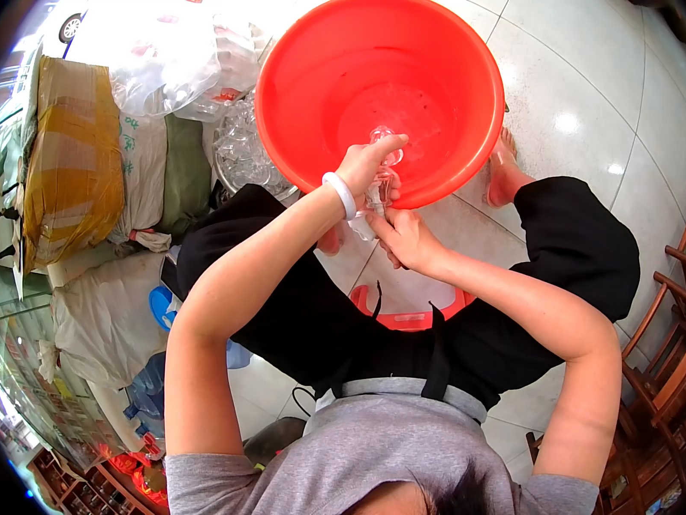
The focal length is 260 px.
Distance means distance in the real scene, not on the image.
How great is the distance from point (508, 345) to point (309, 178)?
1.267 feet

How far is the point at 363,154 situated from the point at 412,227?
0.101 meters

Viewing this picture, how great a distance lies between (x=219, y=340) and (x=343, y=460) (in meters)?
0.169

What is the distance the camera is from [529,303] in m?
0.213

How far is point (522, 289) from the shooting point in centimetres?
22.1

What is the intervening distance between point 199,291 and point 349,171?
202 mm

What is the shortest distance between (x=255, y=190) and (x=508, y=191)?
1.670 ft

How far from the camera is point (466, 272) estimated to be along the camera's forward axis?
0.258 m

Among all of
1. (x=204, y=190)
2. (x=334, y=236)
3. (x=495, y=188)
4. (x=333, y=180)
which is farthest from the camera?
(x=204, y=190)

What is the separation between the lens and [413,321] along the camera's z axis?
531mm

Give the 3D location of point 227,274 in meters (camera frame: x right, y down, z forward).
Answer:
(-0.113, 0.016, 0.241)

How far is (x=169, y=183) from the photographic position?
23.94 inches

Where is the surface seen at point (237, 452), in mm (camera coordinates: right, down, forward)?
(-102, 182, 183)

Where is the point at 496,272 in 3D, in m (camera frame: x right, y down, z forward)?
(0.162, 0.015, 0.244)

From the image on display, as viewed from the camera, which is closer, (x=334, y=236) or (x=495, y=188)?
(x=495, y=188)

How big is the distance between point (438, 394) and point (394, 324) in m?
0.240

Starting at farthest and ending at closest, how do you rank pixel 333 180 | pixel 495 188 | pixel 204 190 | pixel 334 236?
pixel 204 190 > pixel 334 236 > pixel 495 188 > pixel 333 180

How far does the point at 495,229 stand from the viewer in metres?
0.610

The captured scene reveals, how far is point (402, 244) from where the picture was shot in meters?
0.294

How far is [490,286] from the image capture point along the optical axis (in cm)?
24.2

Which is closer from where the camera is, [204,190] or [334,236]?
[334,236]

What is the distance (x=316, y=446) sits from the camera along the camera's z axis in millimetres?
205
